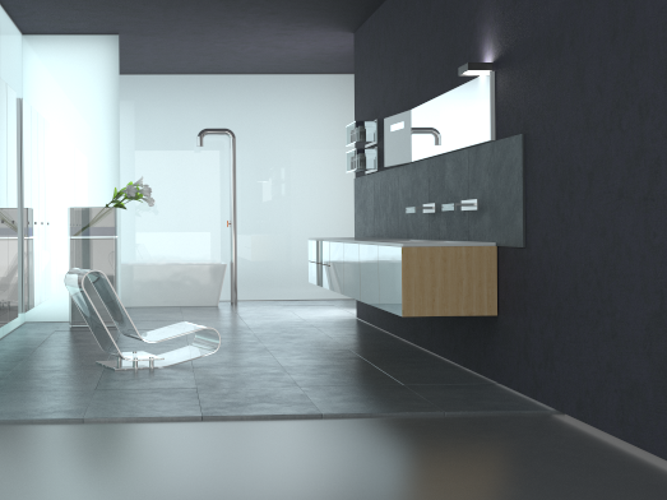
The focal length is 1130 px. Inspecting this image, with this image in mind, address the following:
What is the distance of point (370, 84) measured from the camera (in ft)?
45.8

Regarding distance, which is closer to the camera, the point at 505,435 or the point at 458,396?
the point at 505,435

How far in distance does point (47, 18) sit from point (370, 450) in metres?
8.95

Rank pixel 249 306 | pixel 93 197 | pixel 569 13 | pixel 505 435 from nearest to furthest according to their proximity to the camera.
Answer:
pixel 505 435, pixel 569 13, pixel 93 197, pixel 249 306

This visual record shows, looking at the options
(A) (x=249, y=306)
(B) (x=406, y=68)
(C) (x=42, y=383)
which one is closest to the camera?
(C) (x=42, y=383)

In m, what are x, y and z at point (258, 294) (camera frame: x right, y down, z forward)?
(-1.26, 0.73, 18.82)

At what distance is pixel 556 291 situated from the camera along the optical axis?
7523mm

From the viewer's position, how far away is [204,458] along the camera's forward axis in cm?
603

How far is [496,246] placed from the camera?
8773 millimetres

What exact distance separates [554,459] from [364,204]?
8.49 m

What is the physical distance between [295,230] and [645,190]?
12.9 metres

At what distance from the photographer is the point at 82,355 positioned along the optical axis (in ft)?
35.3

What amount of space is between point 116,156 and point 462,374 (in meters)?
6.91

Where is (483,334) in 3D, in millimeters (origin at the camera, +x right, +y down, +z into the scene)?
(1192, 677, 9204)

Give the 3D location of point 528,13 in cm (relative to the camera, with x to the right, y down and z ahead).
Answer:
(135, -164, 800)

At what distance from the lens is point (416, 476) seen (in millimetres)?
5654

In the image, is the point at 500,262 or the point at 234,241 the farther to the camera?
the point at 234,241

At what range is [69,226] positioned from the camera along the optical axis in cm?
1381

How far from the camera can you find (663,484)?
555 centimetres

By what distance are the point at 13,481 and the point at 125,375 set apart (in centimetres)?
381

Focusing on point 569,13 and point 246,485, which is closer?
point 246,485

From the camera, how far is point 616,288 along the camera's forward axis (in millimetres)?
6554

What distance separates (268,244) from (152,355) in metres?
8.92
